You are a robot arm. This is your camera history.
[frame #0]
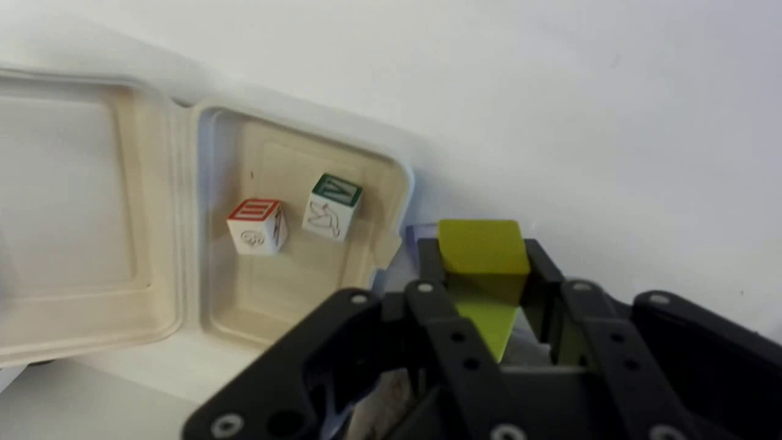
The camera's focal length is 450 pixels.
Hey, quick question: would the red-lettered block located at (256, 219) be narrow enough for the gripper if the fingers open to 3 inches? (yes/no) Yes
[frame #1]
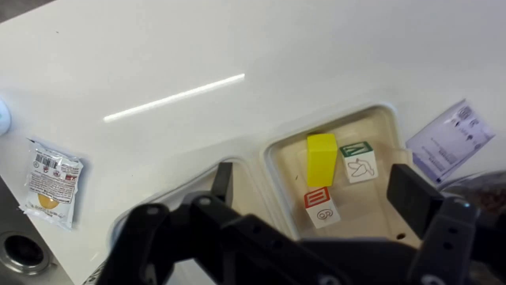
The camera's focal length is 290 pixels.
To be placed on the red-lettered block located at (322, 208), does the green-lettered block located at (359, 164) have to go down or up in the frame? Down
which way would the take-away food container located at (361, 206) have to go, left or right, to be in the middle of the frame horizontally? Left
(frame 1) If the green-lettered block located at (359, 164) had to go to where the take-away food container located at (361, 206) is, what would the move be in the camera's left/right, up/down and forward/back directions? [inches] 0.9 inches right, 2.2 inches down, 2.2 inches forward
